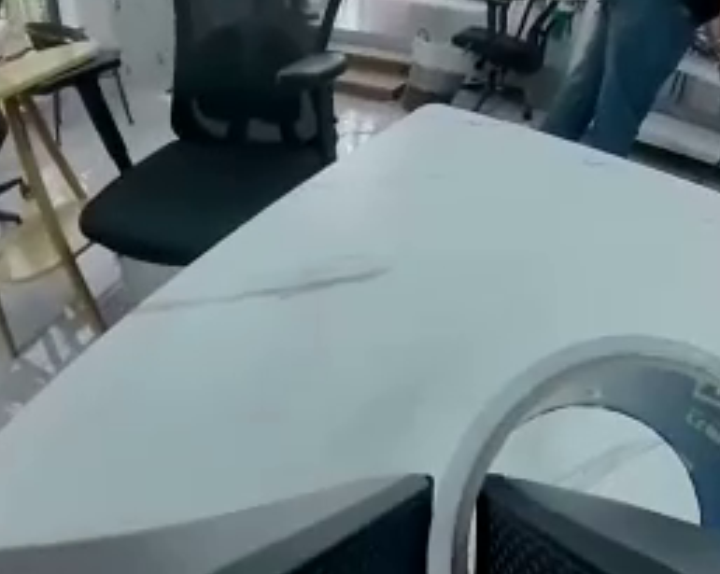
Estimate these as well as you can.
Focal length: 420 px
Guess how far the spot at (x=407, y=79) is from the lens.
247.4 centimeters
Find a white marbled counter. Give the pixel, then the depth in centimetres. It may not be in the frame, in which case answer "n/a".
(x=407, y=275), 29.7 centimeters
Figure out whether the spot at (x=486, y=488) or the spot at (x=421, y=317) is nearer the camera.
the spot at (x=486, y=488)
